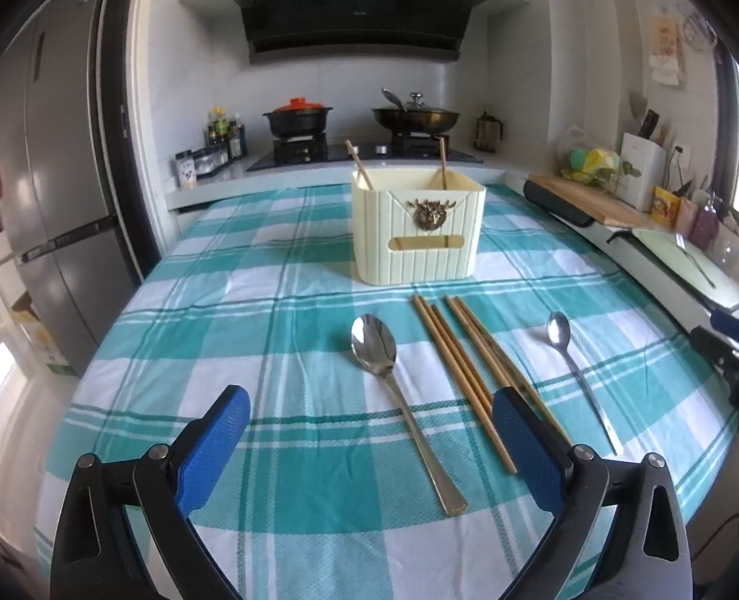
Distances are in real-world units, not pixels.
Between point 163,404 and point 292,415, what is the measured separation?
136mm

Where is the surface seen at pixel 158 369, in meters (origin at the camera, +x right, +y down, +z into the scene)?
(-0.230, 0.075, 0.260)

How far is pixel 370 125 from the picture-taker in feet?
3.836

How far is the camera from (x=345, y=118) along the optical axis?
113.7cm

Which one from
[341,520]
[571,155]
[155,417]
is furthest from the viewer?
[571,155]

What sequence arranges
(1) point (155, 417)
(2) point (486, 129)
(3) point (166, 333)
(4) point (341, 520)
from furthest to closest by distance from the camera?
(2) point (486, 129), (3) point (166, 333), (1) point (155, 417), (4) point (341, 520)

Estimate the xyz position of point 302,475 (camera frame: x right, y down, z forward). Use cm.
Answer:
(-4.8, 12.6, 18.4)

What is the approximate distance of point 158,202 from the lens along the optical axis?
66.2 cm

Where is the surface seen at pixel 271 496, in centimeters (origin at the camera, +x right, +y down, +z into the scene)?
(-6.9, 13.8, 16.8)

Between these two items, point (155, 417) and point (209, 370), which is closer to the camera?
point (155, 417)

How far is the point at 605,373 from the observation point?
244 mm

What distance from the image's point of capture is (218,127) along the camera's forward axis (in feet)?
3.072

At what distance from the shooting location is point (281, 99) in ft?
3.408

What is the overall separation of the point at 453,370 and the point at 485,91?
1429 millimetres

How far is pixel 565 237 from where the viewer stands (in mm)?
523

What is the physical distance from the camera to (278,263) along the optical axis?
430mm

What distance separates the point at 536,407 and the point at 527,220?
19.83 inches

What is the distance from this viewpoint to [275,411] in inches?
9.07

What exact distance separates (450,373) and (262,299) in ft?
0.798

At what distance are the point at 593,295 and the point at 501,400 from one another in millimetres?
387

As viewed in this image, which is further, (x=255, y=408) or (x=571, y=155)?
(x=571, y=155)

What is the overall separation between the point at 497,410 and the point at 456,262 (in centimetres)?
29.2

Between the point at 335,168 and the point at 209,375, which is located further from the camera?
the point at 335,168
